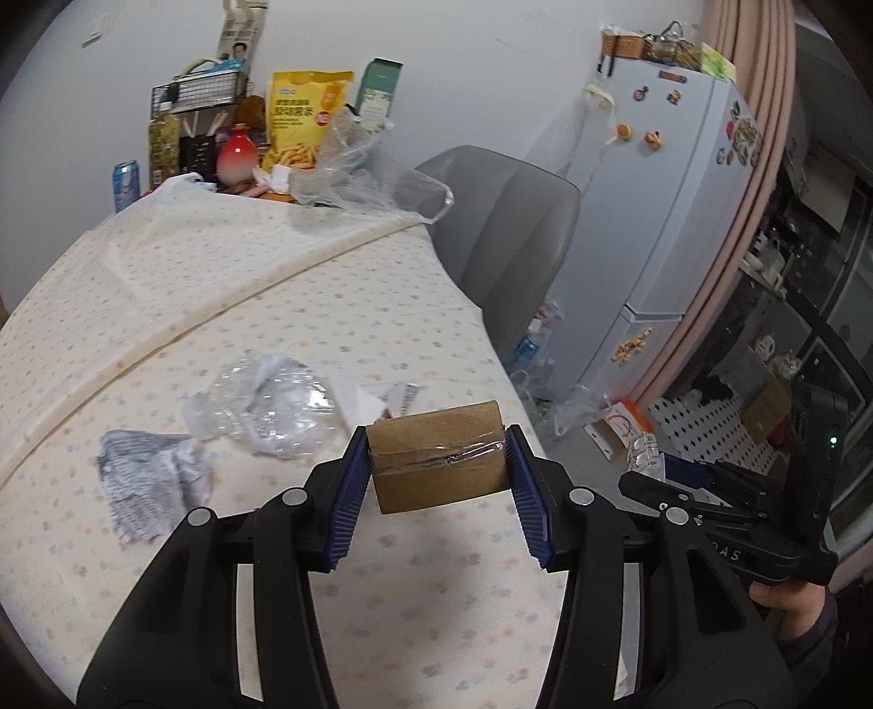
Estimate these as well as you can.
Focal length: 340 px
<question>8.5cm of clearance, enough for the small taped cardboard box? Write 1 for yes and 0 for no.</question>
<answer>1</answer>
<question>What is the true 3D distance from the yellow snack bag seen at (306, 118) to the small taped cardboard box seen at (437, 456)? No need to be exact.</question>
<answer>79cm</answer>
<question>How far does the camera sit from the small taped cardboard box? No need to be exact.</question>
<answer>11cm</answer>
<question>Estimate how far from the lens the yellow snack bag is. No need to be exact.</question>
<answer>59cm</answer>
